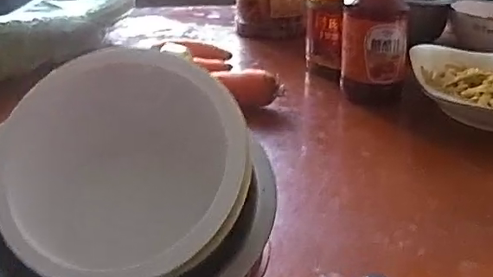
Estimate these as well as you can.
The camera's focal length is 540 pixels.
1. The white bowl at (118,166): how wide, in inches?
About 4.3 in.
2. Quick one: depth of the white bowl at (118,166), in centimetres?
About 23.2 cm from the camera.
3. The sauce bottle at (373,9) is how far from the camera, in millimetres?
The depth is 436 mm.
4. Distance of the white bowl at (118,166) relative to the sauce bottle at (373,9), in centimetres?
Roughly 30.9 cm in a straight line.
